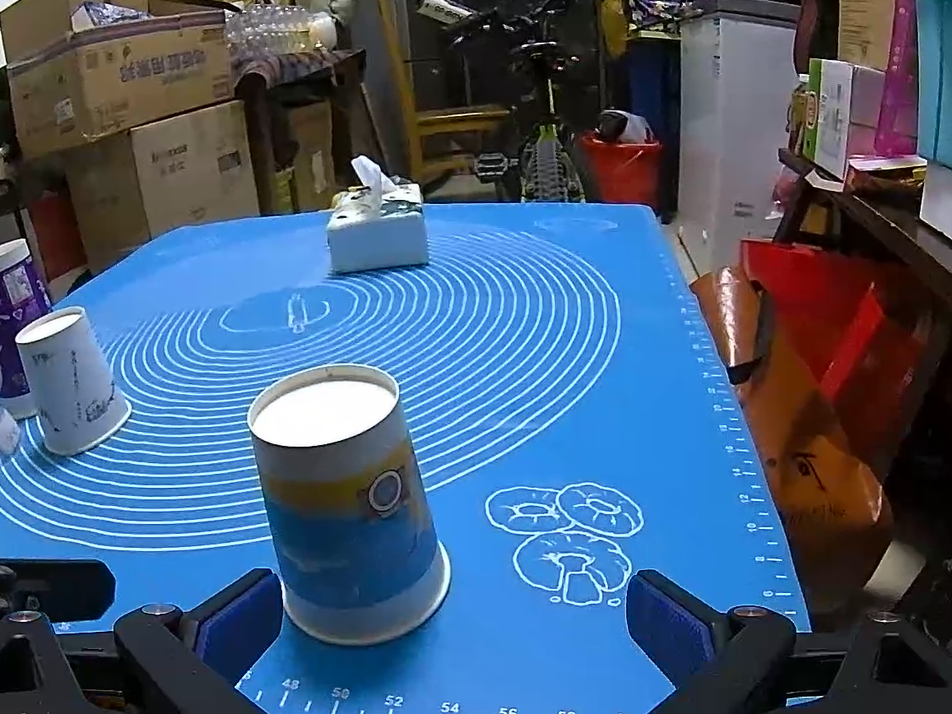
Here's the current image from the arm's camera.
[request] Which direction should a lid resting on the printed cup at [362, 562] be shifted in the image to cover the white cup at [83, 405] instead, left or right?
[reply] left
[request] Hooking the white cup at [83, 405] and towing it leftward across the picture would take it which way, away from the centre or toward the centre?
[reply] away from the centre
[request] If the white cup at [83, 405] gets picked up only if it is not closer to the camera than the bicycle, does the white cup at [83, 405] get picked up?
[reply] no
